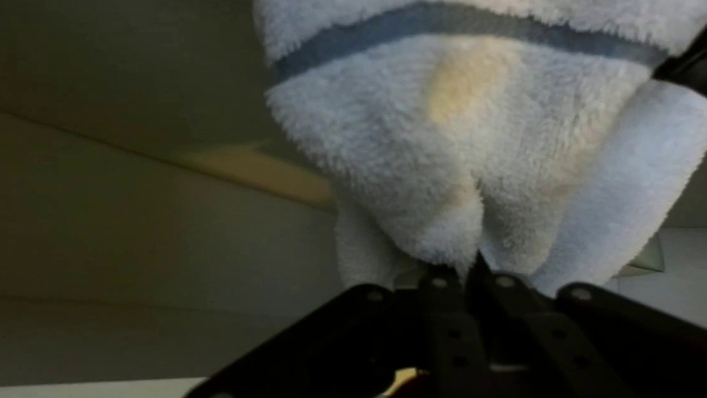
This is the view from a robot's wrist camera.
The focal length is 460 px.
How far apart are the towel at pixel column 449, row 116 and the spot at column 205, row 383 in real space, point to point (metres)? 0.088
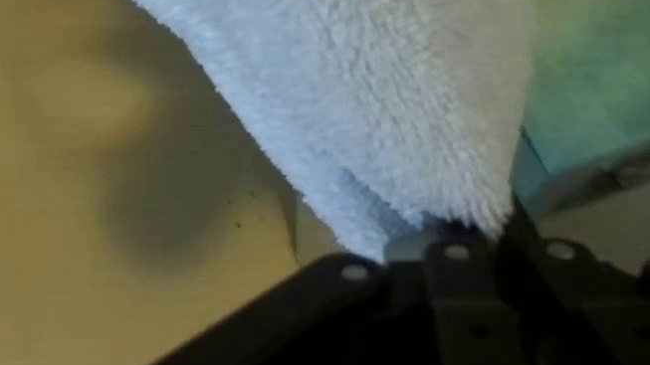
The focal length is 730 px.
How far apart are the spot at column 163, row 155 and the teal box at pixel column 623, row 35 in real space, point to point (metres)? 0.662
